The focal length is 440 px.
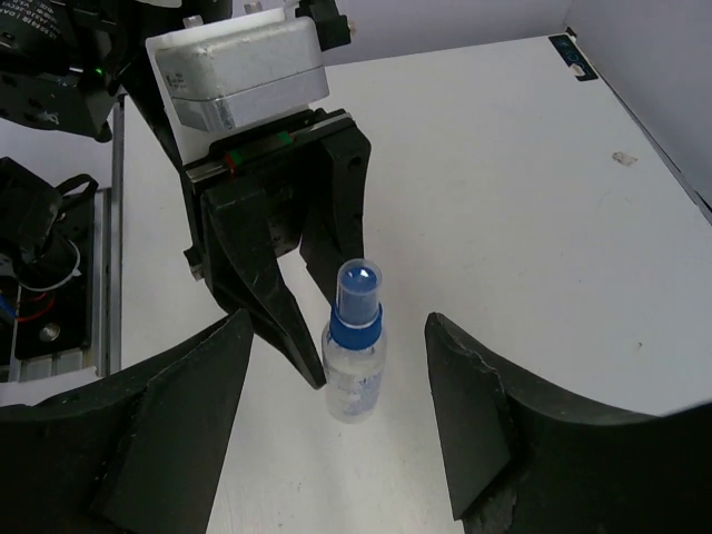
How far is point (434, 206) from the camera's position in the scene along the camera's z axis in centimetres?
53.6

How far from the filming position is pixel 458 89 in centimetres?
63.5

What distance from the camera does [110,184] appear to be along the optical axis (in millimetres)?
542

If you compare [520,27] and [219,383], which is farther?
[520,27]

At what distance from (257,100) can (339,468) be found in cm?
35.5

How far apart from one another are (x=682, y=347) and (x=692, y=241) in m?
0.145

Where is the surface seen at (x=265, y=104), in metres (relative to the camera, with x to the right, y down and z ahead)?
(-0.027, -0.049, 0.127)

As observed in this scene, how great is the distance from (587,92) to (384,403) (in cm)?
54.7

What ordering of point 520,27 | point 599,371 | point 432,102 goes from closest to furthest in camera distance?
point 599,371, point 432,102, point 520,27

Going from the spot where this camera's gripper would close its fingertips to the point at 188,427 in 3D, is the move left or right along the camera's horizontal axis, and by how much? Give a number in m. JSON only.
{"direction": "left", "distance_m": 0.031}

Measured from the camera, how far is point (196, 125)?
0.443ft

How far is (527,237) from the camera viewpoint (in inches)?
20.37

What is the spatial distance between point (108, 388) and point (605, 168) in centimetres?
63.7

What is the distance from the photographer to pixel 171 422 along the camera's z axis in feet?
0.286

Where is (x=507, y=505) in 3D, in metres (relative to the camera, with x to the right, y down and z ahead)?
(0.026, 0.040, 0.074)

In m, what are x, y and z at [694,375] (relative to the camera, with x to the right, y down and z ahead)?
(0.347, 0.105, 0.442)

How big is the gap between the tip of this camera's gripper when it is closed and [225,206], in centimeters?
6.1

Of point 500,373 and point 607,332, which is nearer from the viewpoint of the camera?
point 500,373

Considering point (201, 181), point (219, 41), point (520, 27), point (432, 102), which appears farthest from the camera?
point (520, 27)

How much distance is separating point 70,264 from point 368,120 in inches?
15.96

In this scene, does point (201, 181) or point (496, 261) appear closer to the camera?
point (201, 181)

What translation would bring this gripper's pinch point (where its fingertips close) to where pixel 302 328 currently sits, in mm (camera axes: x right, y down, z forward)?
(-20, 10, 65)

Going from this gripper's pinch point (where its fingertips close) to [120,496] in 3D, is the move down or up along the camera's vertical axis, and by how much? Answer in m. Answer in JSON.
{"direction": "down", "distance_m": 0.019}

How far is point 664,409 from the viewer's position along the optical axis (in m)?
0.426

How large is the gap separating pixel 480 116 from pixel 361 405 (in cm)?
50.4

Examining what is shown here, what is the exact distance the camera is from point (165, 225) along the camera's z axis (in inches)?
20.30

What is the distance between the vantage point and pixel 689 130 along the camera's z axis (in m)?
0.569
